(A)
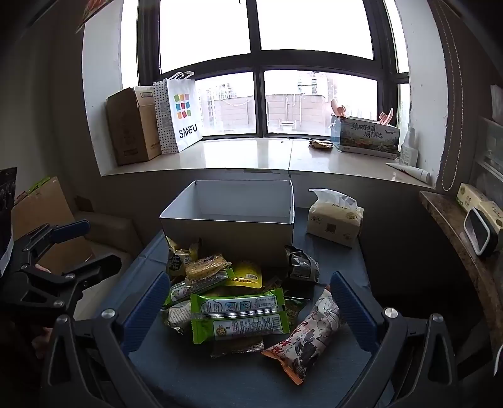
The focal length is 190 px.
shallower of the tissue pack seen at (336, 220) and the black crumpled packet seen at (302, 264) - The black crumpled packet
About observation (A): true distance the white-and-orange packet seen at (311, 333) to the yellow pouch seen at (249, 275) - 0.150 m
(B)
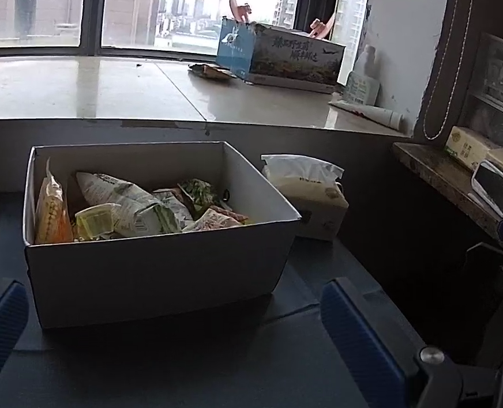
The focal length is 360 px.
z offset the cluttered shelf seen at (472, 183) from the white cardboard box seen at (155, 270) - 0.328 m
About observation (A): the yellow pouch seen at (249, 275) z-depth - 0.333 m
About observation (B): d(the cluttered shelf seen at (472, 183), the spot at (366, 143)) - 0.264 m
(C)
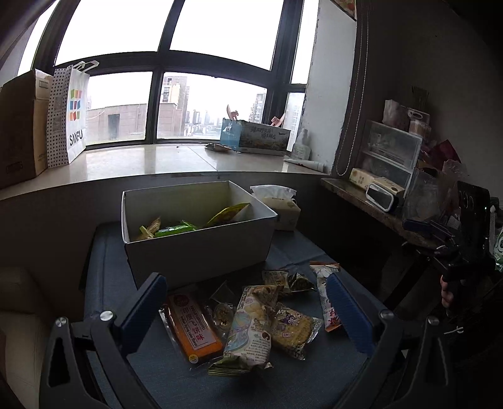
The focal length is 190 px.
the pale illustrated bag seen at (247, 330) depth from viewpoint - 0.222 m
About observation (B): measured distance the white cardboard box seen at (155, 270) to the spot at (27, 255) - 0.124 m
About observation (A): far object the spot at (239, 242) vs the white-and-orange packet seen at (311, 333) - The spot at (239, 242)
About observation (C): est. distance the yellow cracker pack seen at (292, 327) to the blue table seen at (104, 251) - 0.427 m
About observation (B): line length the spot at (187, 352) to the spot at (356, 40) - 1.025 m
